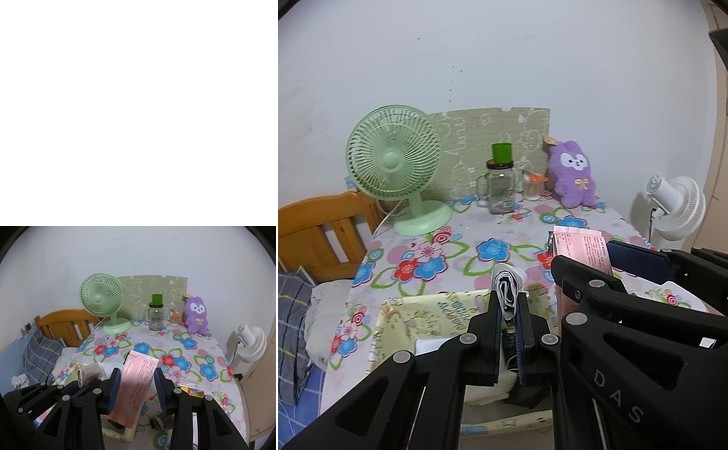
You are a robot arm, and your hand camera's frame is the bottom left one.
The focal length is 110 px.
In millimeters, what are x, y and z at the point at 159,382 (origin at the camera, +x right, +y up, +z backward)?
(21, -35, -93)

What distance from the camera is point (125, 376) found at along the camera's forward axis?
0.12 m

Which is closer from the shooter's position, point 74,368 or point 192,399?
point 192,399

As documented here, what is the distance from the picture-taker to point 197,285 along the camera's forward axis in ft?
1.57

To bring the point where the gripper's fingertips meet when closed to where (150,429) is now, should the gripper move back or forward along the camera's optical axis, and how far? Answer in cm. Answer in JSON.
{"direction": "forward", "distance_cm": 7.2}

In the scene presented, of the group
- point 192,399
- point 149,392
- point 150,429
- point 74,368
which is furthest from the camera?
point 149,392

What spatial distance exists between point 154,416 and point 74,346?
0.98 m

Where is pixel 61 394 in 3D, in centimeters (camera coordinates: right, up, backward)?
(-8.1, -5.5, -8.4)

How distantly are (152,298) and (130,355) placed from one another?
419mm

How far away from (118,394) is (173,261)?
639 mm

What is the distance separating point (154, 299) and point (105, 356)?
341 millimetres

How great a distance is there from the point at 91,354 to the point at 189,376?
40.4 cm

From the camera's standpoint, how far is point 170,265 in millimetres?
447

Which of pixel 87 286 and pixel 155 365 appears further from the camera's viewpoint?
pixel 87 286

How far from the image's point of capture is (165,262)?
17.37 inches

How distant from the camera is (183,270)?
1.460 feet

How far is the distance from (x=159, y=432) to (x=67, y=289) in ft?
3.14

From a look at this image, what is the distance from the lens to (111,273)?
20.51 inches

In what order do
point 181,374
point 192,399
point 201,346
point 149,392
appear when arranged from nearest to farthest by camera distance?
point 192,399 → point 149,392 → point 181,374 → point 201,346

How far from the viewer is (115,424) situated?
0.18 metres

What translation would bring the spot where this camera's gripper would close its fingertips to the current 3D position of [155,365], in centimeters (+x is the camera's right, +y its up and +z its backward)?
(2.1, 1.1, 0.6)

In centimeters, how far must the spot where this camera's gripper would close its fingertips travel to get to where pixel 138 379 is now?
1.4

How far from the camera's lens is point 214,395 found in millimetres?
241

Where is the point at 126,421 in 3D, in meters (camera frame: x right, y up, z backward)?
(-0.012, -0.086, -0.095)

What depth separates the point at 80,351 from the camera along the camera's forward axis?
1.541 ft

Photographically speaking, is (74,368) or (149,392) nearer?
(74,368)

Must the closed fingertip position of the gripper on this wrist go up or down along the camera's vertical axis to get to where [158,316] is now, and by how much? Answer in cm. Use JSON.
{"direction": "up", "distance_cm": 17.0}
